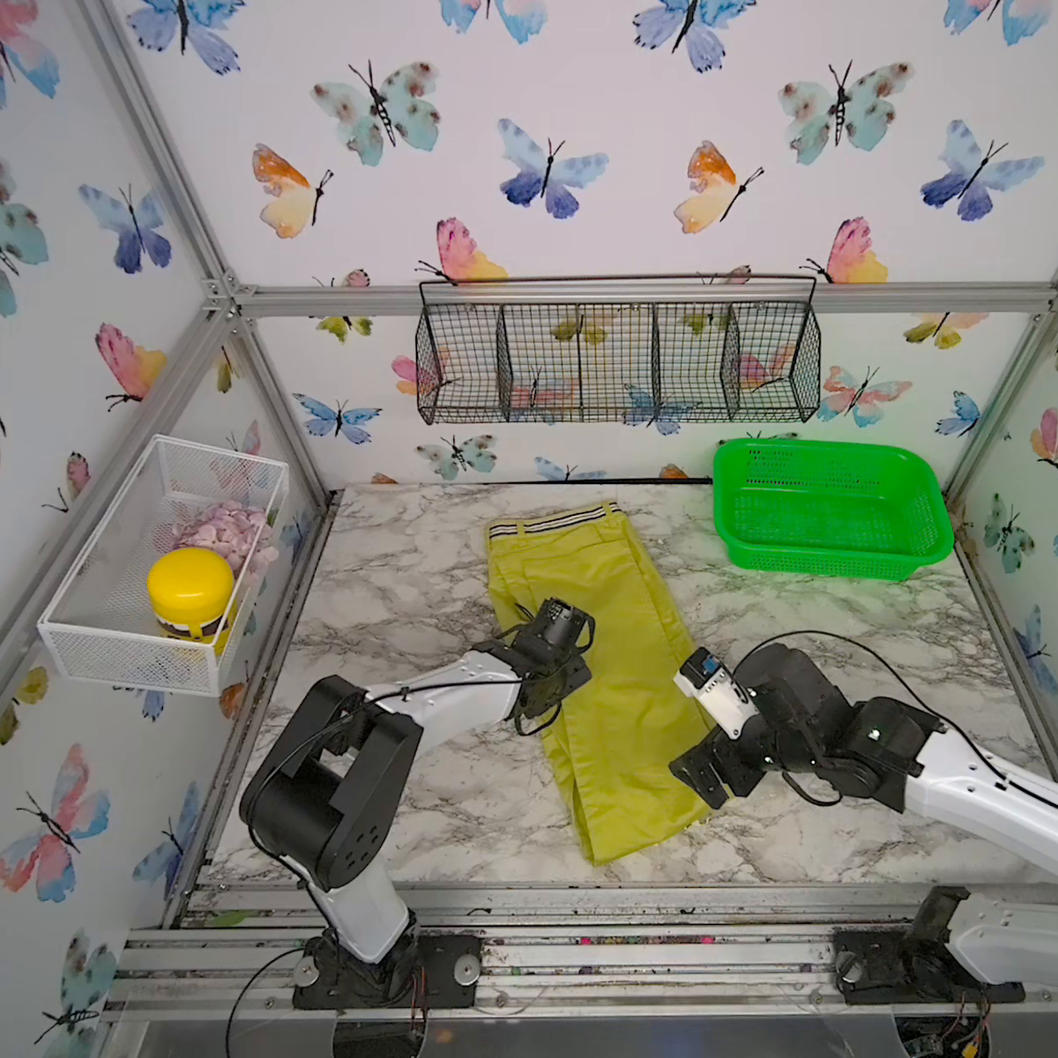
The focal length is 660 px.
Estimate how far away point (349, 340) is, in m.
1.022
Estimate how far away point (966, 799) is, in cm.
49.8
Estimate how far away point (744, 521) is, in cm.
119.7
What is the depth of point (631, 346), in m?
0.983
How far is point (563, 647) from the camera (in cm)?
76.9
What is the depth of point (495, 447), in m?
1.206
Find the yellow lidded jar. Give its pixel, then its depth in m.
(189, 590), 0.643 m
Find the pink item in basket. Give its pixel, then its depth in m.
(238, 532), 0.701 m
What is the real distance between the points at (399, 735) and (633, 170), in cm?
75.4
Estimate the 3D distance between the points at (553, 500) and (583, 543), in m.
0.146
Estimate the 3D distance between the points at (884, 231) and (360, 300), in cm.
74.0
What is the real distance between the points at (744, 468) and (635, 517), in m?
0.218
